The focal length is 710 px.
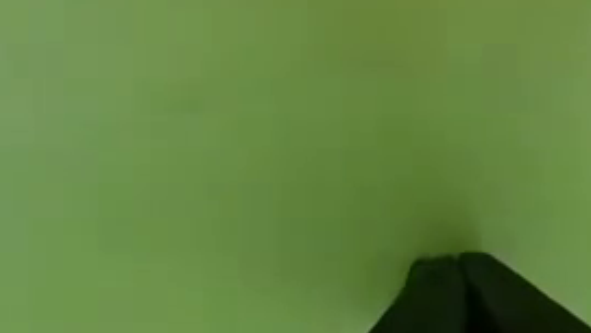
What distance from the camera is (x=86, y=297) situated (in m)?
0.11

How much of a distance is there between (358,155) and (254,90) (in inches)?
0.71

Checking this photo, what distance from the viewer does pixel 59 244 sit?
11.1cm

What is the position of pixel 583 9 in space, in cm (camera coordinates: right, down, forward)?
(4.2, -2.3, 9.8)

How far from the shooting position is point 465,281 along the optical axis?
3.60 inches

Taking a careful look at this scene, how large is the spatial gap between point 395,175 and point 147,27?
0.04m

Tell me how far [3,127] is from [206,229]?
0.03 m

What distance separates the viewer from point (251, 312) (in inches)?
4.49

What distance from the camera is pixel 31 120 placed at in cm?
10.5

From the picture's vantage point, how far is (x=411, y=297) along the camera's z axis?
86 mm

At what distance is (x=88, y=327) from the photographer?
4.54 inches

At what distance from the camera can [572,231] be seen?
10.7 cm

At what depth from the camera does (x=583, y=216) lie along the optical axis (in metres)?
0.11

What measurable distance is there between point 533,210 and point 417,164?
0.78 inches

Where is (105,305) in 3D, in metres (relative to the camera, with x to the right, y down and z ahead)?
(-0.029, 0.022, 0.114)

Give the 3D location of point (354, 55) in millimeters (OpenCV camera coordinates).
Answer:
(9, -16, 101)

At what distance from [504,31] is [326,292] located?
0.05m
